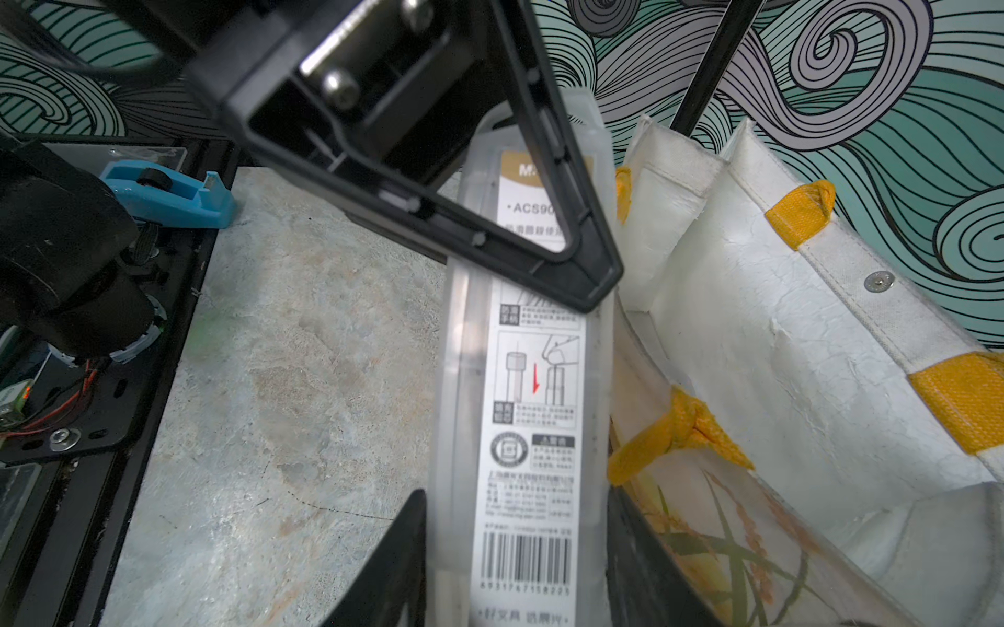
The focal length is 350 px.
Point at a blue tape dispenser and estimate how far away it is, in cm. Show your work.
Pixel: (169, 195)
Edge pixels: (162, 226), (171, 169)
Size in the image = √((171 − 162)² + (226 − 169)²) = 58 px
Actual size ≈ 6.0 cm
Distance = focal length × actual size / size in the image = 350 × 6.0 / 58 = 36.2 cm
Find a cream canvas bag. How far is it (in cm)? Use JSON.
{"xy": [761, 336], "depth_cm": 26.5}
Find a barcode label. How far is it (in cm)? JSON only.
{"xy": [522, 406], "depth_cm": 7.8}
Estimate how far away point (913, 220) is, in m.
0.403
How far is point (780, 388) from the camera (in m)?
0.252
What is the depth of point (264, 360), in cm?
32.5
